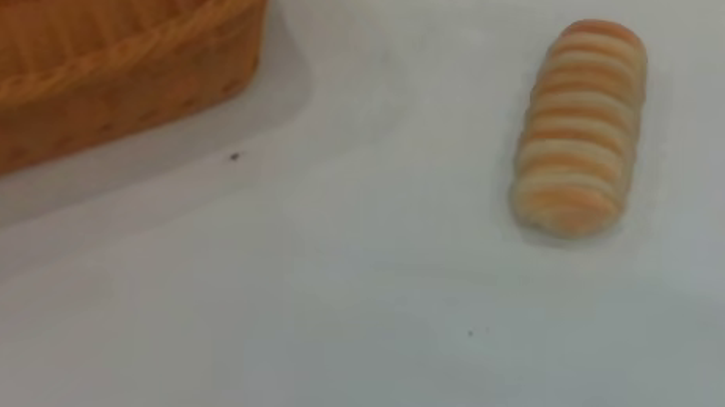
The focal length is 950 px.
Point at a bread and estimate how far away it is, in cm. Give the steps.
Position in the image: (584, 117)
Opposite edges: (526, 118), (638, 138)
Apparent size = √((638 - 526)² + (138 - 118)²) = 114 px
Actual size ≈ 6.1 cm
Depth = focal length × actual size / apparent size = 950 × 6.1 / 114 = 50.8 cm
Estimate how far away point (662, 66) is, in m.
0.589
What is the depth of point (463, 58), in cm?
59.0
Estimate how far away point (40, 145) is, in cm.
51.3
